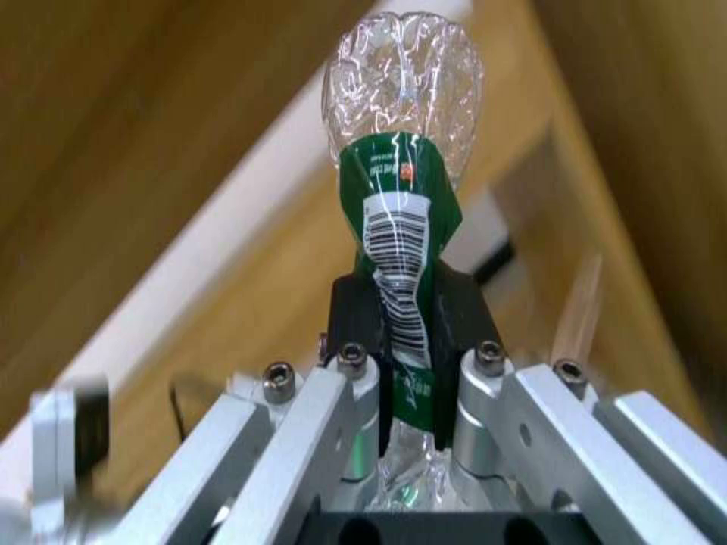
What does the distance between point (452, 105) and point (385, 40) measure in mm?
29

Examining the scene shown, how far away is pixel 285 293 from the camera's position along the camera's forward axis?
0.32m

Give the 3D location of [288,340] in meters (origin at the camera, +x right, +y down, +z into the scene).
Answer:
(-0.070, 0.048, 0.334)

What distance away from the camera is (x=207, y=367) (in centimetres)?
34.2

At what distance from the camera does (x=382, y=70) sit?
127 mm

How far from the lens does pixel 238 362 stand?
34.0 centimetres

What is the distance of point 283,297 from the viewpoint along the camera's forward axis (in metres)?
0.32

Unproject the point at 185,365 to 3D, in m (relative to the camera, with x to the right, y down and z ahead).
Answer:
(-0.168, 0.067, 0.341)

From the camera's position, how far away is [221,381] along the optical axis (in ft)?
1.14

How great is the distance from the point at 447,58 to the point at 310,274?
214mm

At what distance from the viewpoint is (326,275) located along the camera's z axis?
0.32 metres

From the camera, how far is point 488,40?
0.900 ft

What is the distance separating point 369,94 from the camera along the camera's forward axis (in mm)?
126

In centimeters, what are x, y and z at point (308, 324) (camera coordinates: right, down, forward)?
(-5.1, 3.6, 33.0)

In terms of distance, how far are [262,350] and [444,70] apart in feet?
0.88

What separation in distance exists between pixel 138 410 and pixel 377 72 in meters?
0.35
